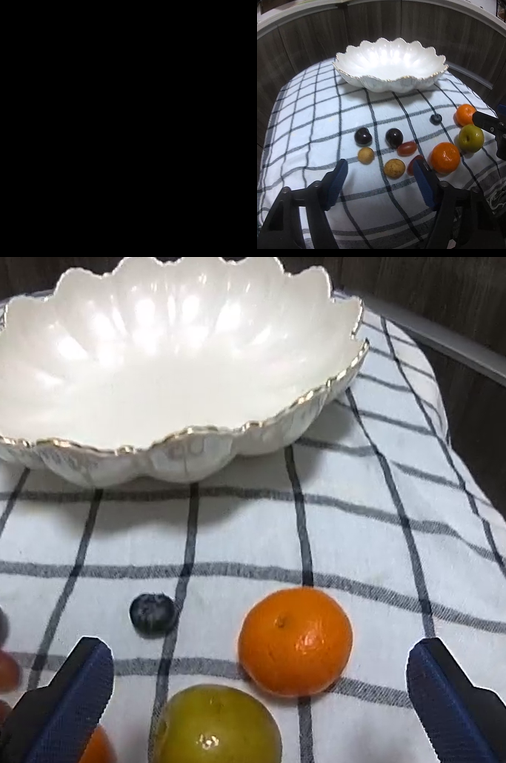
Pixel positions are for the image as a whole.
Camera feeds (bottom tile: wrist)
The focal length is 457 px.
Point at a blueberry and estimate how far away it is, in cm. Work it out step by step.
Position in the image: (151, 613)
Edge pixels: (129, 616), (178, 614)
Size in the image = √((178 − 129)² + (616 − 614)²) = 49 px
Real size ≈ 2.2 cm
Distance from the camera = focal length × real size / size in the image = 457 × 2.2 / 49 = 20.5 cm
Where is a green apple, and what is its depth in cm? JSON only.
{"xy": [217, 748], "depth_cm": 13.1}
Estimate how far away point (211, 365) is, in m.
0.347
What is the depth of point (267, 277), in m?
0.351
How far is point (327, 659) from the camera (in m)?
0.165
